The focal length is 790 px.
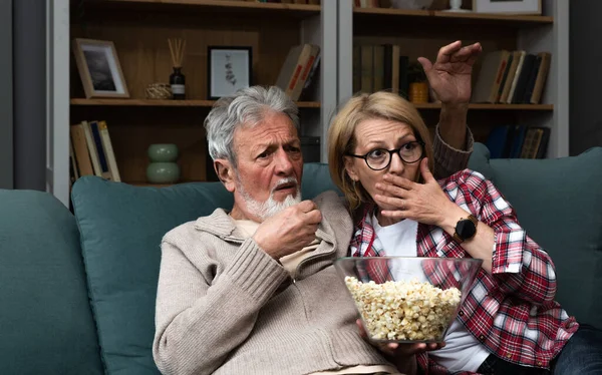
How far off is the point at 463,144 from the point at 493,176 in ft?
0.91

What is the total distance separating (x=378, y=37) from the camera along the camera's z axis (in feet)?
12.6

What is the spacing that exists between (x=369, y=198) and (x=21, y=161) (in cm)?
207

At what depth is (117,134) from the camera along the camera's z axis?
3.54 metres

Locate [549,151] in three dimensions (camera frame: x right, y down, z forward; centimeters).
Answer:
(117, -17, 371)

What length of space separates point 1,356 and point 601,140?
2974mm

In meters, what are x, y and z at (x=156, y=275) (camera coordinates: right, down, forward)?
(-0.33, 0.20, 1.78)

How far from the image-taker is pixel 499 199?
66.4 inches

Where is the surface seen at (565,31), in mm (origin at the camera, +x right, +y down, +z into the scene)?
(1234, -728, 3682)

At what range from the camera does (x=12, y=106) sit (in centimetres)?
334

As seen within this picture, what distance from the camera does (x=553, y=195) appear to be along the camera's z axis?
205cm

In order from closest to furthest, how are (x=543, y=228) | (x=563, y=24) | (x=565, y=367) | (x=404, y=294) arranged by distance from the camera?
(x=404, y=294) < (x=565, y=367) < (x=543, y=228) < (x=563, y=24)

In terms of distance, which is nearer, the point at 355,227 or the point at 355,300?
the point at 355,300

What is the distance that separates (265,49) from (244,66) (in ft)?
0.76

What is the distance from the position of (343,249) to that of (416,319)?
0.45 m

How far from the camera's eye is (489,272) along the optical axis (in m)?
1.59

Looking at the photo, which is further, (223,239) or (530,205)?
(530,205)

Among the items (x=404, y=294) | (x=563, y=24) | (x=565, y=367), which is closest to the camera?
(x=404, y=294)

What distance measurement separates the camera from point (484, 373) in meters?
1.61

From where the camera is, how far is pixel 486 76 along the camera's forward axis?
150 inches

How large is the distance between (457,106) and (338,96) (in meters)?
1.63

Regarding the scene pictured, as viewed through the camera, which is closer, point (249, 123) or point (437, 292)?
point (437, 292)

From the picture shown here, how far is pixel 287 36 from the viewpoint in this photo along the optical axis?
3.72m
